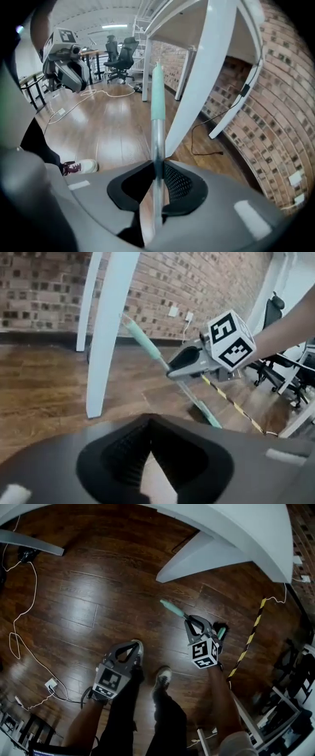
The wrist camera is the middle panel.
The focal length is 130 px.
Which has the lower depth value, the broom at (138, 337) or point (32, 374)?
The broom at (138, 337)
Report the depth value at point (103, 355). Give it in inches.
About 13.2 in
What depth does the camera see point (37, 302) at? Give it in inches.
About 18.7 in
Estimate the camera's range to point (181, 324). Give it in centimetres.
About 126.9 cm
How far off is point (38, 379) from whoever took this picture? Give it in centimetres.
About 48.7 cm
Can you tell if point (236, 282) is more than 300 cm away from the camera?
No
